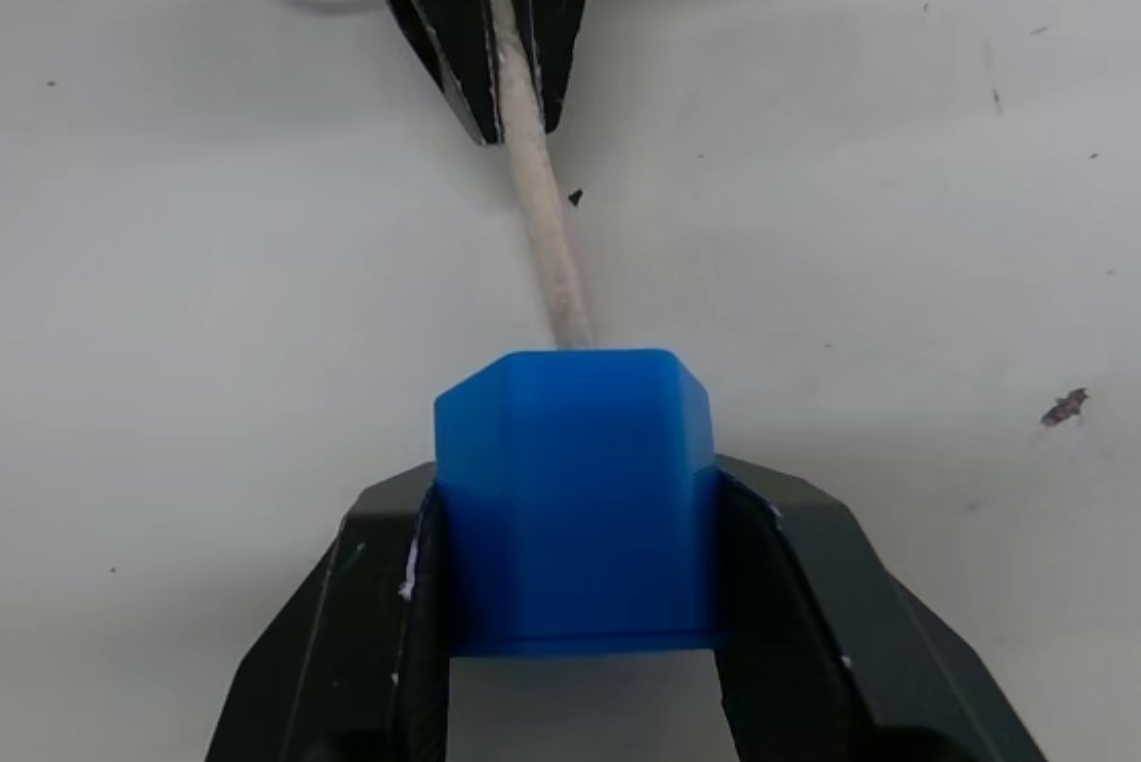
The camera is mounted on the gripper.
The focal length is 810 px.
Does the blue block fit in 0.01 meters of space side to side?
no

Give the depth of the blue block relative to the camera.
0.077 meters

